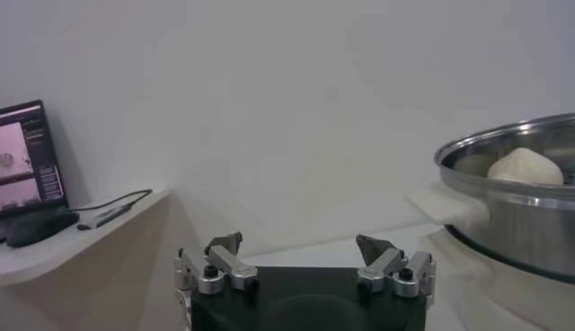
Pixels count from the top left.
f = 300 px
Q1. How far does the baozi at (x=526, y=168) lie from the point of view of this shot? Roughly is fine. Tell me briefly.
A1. About 34 centimetres from the camera.

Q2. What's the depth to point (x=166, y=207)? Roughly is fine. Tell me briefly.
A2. It's about 69 centimetres away.

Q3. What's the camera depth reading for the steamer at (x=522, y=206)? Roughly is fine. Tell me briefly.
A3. Its depth is about 22 centimetres.

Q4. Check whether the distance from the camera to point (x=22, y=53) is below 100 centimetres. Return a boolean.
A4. true

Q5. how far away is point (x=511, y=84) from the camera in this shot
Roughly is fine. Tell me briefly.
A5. That's 59 centimetres.

